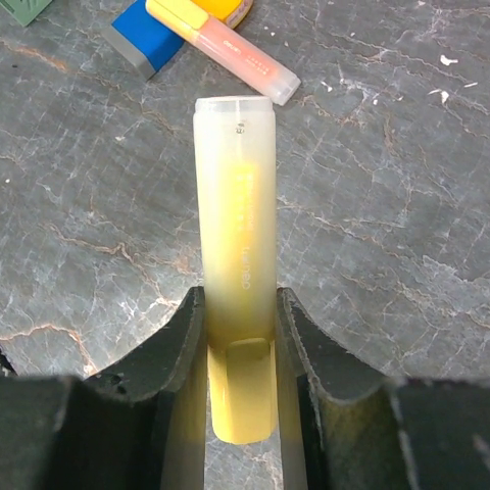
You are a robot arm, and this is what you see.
### Report the point-to-point distance between the pink highlighter at [252, 63] and the blue eraser at [141, 38]. A rough figure will do.
about 8 cm

### Does the yellow highlighter at [234, 119] have a width larger than 1.1 cm? True or false?
true

### Which is closer to where the photo was taken from, the blue eraser or the yellow highlighter at [234, 119]?
the yellow highlighter

### Camera distance of the pink highlighter at [252, 63]? A rough figure will do.
about 29 cm

